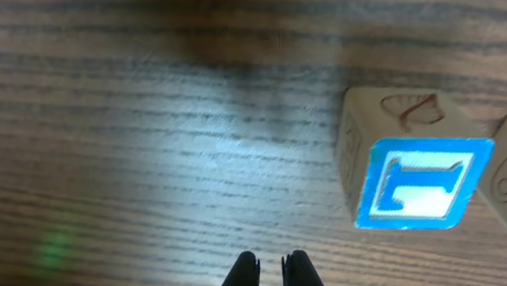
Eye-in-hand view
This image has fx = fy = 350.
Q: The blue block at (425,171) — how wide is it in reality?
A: 29mm
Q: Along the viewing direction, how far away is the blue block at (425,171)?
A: 85mm
